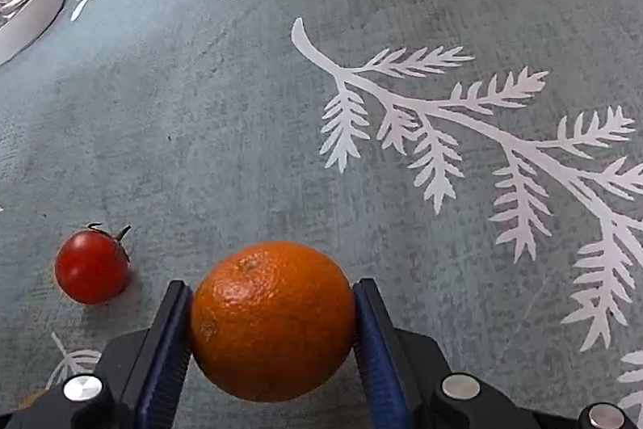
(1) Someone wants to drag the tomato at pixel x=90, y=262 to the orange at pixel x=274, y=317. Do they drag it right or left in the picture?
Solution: right
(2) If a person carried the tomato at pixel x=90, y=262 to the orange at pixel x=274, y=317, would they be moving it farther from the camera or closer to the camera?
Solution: closer
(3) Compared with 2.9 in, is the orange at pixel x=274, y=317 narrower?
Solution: yes
